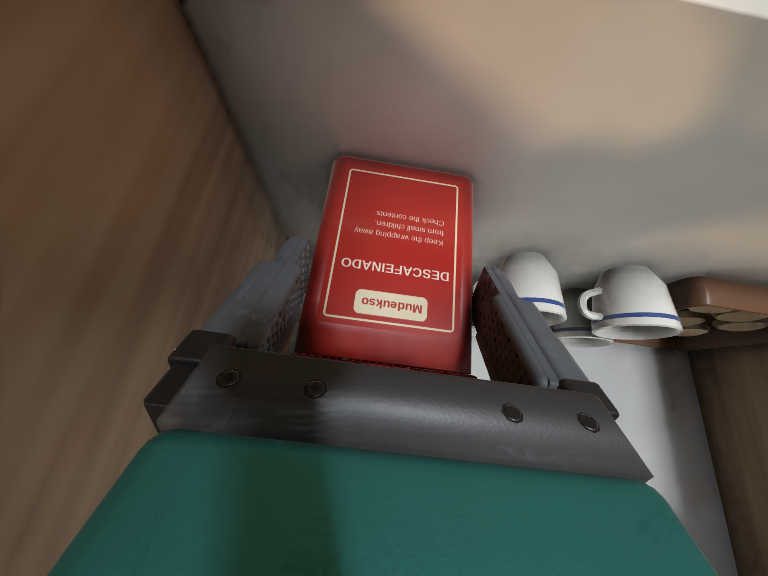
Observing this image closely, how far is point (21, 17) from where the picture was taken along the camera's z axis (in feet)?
0.216

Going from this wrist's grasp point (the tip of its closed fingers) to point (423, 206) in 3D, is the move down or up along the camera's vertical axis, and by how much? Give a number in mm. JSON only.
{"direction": "up", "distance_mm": 41}

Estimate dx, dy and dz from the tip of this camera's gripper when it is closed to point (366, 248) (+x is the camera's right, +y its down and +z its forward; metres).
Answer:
(-0.015, -0.014, -0.001)

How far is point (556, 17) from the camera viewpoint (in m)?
0.101

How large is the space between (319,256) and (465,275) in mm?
79

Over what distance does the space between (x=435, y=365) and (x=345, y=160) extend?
0.128m

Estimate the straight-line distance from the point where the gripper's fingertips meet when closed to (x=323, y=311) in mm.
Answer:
42

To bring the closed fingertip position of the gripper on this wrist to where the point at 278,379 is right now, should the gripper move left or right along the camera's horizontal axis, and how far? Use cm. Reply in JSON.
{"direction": "left", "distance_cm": 2.8}

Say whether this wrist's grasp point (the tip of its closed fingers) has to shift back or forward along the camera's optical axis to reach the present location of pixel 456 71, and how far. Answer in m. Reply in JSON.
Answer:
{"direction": "back", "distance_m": 0.031}

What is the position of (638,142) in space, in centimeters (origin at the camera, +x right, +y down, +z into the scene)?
(12.9, -7.4, 14.3)

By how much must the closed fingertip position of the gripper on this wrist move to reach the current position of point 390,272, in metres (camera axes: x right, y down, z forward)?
(-0.002, -0.001, -0.004)

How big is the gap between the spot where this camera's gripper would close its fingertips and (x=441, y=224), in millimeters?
41

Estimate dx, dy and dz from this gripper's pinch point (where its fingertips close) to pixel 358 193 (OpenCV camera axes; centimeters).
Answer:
(-2.0, -4.7, 1.0)

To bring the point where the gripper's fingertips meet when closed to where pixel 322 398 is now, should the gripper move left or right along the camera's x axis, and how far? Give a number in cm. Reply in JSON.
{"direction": "left", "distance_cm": 1.8}

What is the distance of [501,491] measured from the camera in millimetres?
48

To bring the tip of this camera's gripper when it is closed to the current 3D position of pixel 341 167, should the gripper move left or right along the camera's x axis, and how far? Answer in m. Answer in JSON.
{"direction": "left", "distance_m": 0.031}

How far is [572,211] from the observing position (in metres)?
0.199

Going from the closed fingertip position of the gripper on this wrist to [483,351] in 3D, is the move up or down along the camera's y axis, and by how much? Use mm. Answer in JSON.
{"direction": "down", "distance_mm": 36}

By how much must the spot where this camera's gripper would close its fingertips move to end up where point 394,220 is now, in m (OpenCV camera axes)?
(0.000, -0.031, 0.007)

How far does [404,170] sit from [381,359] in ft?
0.369
